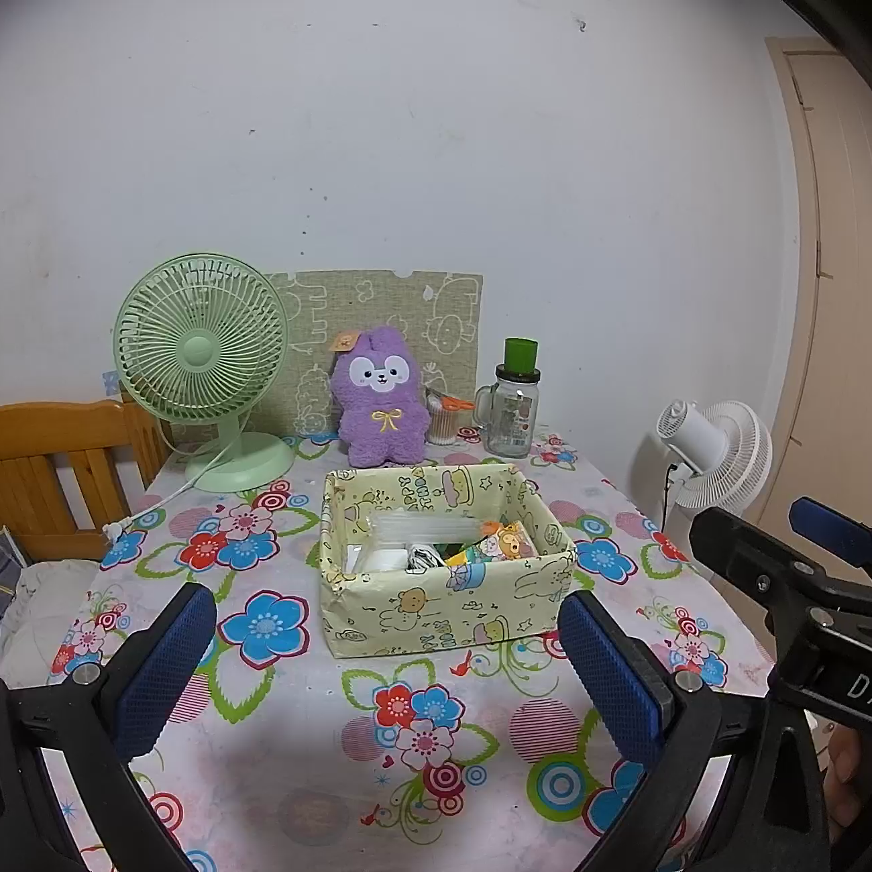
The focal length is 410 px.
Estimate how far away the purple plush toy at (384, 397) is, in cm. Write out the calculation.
Actual size: about 11.9 cm
Edge pixels: (341, 405), (419, 391)
Size in pixels = sqrt((419 - 341)^2 + (405 - 391)^2) = 79 px
Depth = focal length * actual size / size in pixels = 410 * 11.9 / 79 = 61.8 cm
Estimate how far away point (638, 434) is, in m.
0.830
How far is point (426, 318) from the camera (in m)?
0.660
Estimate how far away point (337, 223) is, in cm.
56.4
